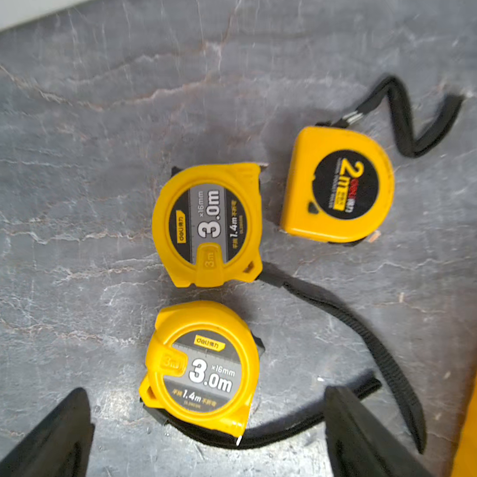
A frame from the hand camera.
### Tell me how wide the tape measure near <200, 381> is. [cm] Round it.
I'd put it at 6 cm.

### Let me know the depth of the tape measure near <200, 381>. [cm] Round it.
Maybe 15 cm.

